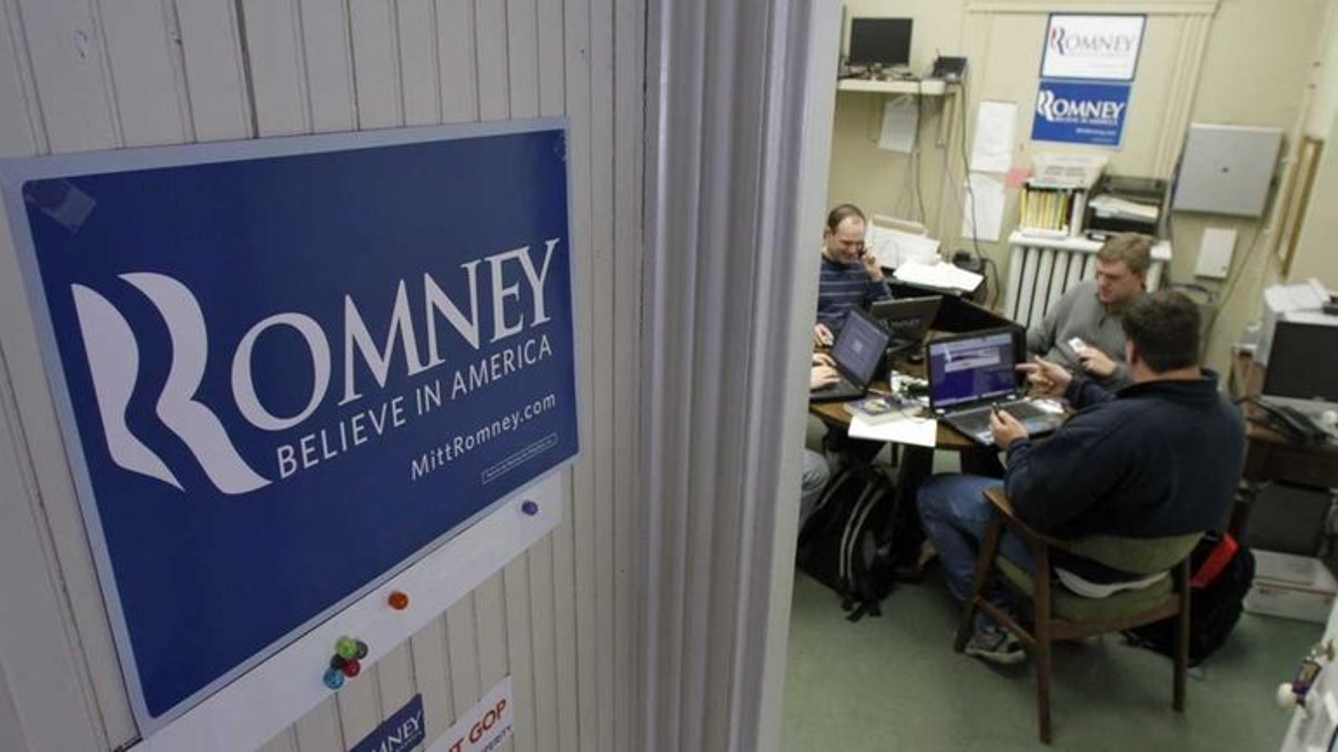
Q1. The backpack on floor seen at (852, 539) — how wide is it in reality (metres)?
A1. 0.29

Q2. Tell me if the electrical box on wall seen at (1227, 169) is wider than 0.56 m.
A2. No

Q3. Let's figure out how wide the open laptop seen at (982, 382) is. Report lengths in metres.
A3. 0.35

